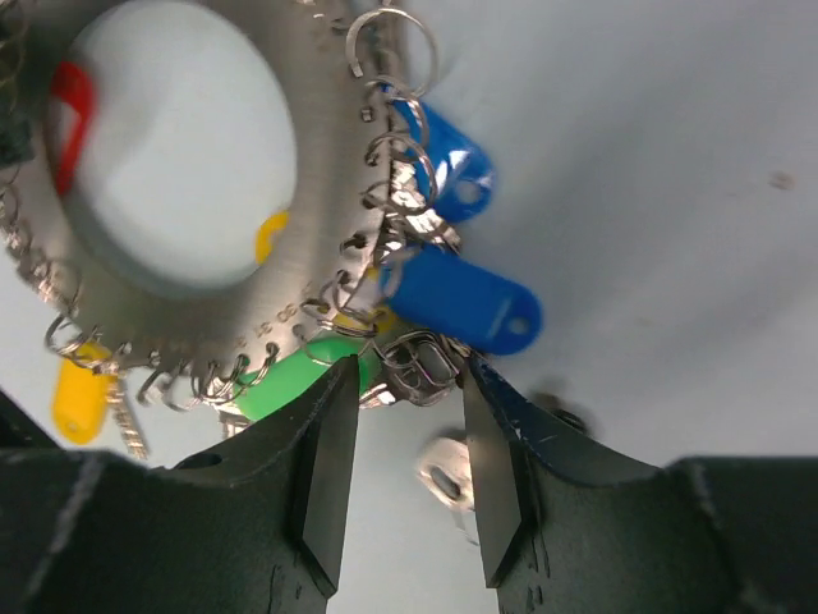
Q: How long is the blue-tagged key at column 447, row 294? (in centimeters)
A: 4.9 centimeters.
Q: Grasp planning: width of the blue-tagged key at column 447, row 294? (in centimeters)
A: 2.2 centimeters.
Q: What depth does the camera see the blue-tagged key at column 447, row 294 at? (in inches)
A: 5.7 inches.
